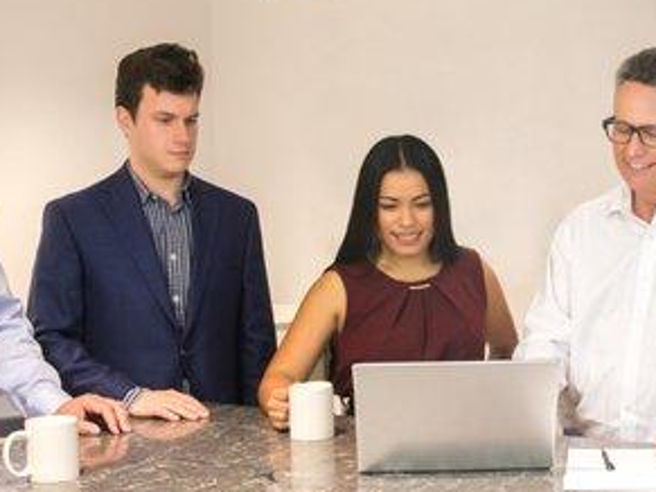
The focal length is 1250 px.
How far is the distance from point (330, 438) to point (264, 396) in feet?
0.99

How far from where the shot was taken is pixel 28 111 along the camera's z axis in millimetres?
4594

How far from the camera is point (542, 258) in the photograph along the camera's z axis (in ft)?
15.7

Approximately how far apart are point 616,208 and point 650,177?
149mm

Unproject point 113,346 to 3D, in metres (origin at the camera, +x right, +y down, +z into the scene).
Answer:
(-0.47, 0.22, 2.76)

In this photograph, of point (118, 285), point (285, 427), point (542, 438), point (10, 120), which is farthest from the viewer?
point (10, 120)

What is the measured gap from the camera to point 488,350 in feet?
9.66

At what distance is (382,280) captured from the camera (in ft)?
8.75

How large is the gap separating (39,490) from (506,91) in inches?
130

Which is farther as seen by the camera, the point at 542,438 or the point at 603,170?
the point at 603,170

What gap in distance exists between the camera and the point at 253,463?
200cm

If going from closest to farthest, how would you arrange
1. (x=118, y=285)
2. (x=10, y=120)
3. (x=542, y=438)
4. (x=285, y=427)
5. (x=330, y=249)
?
(x=542, y=438) → (x=285, y=427) → (x=118, y=285) → (x=10, y=120) → (x=330, y=249)

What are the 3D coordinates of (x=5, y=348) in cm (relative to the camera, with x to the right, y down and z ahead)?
(-62, 20, 242)

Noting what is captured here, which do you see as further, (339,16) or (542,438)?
(339,16)

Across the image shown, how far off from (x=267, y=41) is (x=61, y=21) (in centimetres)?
99

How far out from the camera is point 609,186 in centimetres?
458

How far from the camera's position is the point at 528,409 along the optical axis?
1.83 metres

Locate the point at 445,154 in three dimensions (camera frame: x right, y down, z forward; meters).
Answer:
(0.47, -0.37, 4.97)

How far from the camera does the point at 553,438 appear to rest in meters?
1.86

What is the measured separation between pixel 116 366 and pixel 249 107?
2862mm

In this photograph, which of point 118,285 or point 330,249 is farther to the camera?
point 330,249

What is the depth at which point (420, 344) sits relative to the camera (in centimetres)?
264

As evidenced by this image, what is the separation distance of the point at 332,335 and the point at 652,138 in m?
0.81
